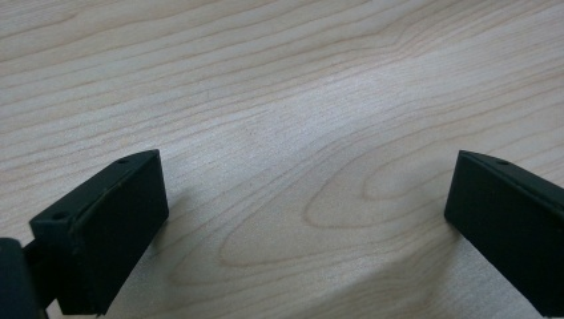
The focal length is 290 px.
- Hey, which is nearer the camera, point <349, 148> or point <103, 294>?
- point <103, 294>
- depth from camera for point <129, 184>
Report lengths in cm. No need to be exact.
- 7 cm
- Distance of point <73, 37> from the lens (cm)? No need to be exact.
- 15 cm
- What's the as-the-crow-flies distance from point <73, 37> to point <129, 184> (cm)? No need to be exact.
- 13 cm
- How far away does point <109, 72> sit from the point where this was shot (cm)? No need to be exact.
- 14 cm
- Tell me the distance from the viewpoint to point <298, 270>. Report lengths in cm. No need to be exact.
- 11 cm
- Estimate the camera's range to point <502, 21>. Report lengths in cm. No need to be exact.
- 16 cm
